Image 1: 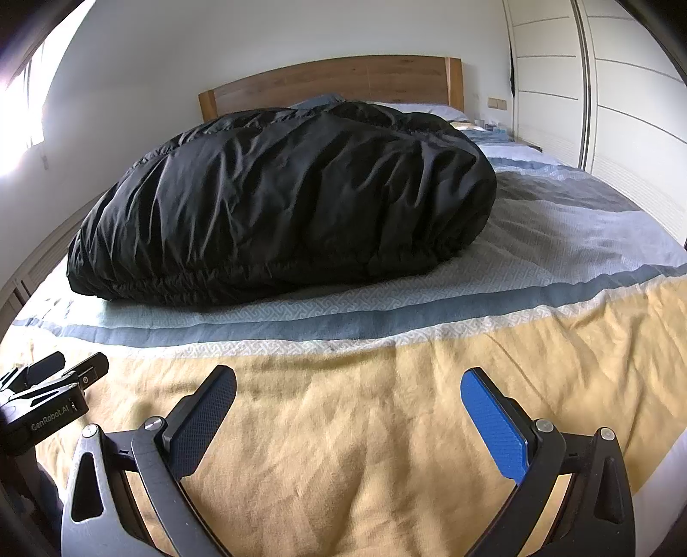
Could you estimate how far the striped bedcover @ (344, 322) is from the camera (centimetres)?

The depth is 20 centimetres.

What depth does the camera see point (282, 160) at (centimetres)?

Depth: 18 centimetres.

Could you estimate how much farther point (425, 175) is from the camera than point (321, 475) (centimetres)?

Roughly 6 centimetres farther from the camera.

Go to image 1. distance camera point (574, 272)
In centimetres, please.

Roughly 20 centimetres from the viewpoint.

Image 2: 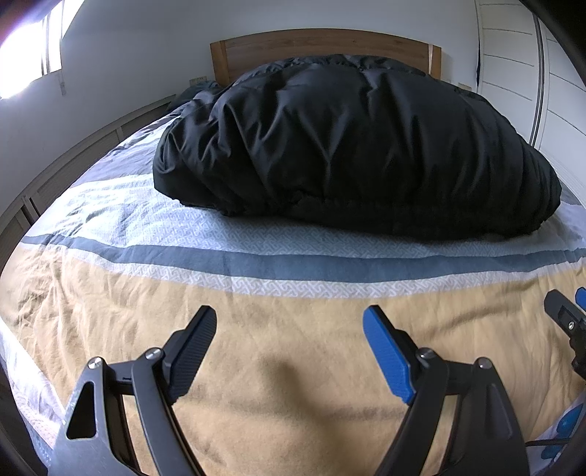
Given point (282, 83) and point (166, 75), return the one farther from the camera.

Probably point (166, 75).

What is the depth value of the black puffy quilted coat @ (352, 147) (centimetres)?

Estimated at 15 centimetres.

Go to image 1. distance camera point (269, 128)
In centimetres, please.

It's roughly 21 centimetres from the lens.

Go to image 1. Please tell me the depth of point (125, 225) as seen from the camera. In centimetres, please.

Roughly 19 centimetres.

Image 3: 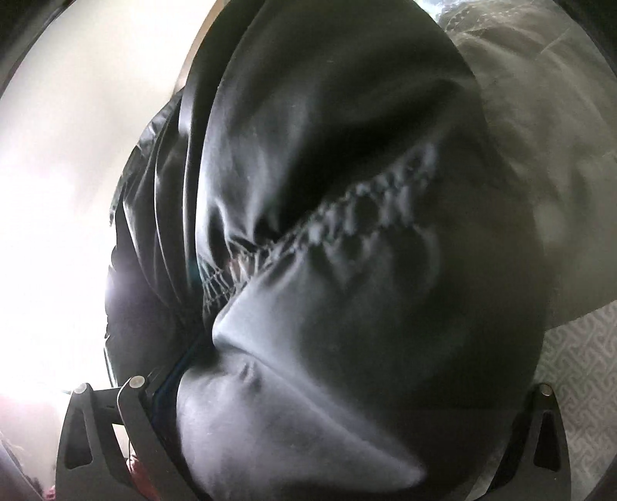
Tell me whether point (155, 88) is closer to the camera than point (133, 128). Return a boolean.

True

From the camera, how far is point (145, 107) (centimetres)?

Somewhere near 118 centimetres.

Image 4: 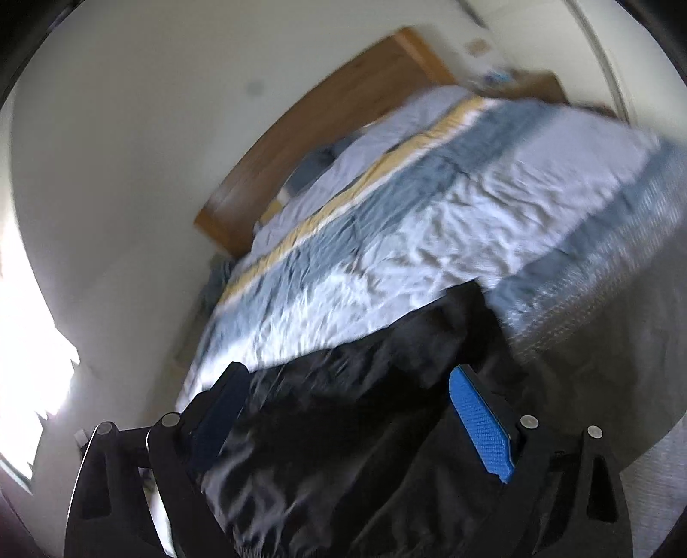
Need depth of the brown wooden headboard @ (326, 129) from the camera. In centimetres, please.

Approximately 131 centimetres.

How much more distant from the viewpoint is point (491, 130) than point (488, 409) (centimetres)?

Close to 49 centimetres.

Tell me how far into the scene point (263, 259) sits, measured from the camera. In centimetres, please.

131 centimetres.

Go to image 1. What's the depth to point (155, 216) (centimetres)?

About 19 centimetres.

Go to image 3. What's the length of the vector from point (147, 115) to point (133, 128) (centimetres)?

That's roughly 16 centimetres.

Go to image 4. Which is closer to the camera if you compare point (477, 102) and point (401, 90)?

The closer one is point (477, 102).

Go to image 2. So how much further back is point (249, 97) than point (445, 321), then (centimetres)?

2 centimetres.

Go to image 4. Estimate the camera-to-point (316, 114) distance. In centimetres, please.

About 126 centimetres from the camera.

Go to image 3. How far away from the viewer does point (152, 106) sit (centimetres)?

Around 121 centimetres.

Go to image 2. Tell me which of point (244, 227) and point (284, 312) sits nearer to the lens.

Point (284, 312), it seems.

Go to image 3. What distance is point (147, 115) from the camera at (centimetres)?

125 centimetres from the camera.

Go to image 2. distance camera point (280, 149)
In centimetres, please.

Roughly 16 centimetres from the viewpoint.

